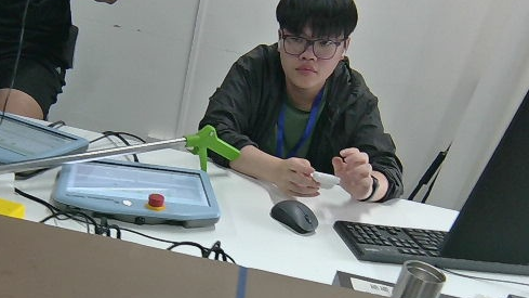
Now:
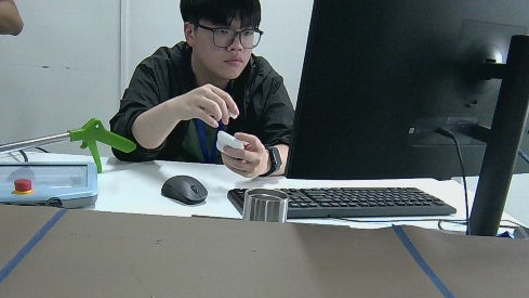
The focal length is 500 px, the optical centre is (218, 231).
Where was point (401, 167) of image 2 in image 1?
out of view
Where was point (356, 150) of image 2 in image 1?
[511, 237]
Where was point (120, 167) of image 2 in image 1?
[219, 171]
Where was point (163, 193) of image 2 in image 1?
[274, 215]
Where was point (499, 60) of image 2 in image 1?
out of view
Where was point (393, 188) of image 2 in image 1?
hidden
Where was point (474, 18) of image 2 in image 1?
out of view
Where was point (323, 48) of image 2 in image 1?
[515, 147]
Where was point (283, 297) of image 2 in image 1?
out of view
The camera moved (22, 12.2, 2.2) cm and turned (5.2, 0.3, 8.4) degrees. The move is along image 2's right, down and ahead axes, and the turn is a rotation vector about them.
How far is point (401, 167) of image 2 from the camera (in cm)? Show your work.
Match in image 1: out of view, so can't triangulate
Depth by eye ~ 71.0 cm
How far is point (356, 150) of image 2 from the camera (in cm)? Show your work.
Match in image 1: (511, 237)
Lens distortion: small
With the camera's turn undone = (511, 237) rotated by (-5.2, -0.3, -8.4) degrees = (509, 240)
Disparity in x = 509 - 356 = 153 px
Pixels from centre = 509 - 218 = 291 px
Depth = (focal length * move right - pixels from centre * move ahead) / disparity = (500 * 22 - 291 * 2.2) / 153 = (11000 - 640.2) / 153 = 10359.8 / 153 = 67.7 cm
